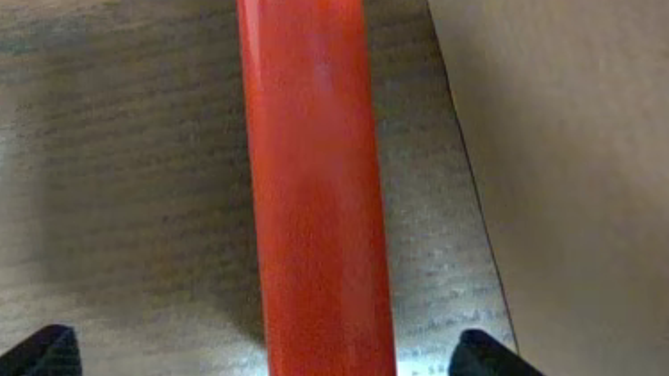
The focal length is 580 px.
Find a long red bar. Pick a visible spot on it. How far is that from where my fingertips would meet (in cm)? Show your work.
Where the fingertips would meet: pixel (257, 360), depth ≈ 9.5 cm
Long red bar: pixel (318, 207), depth ≈ 9.0 cm
Forward = object depth - fingertip depth = 9.0 - 9.5 = -0.5 cm
Right of the fingertips ≈ 1.0 cm
Down from the fingertips ≈ -2.6 cm
Distance = sqrt(forward^2 + right^2 + down^2) = sqrt((-0.5)^2 + 1.0^2 + (-2.6)^2) = 2.8 cm
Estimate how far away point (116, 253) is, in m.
0.127
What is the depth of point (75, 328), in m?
0.127
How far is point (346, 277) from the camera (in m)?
0.088
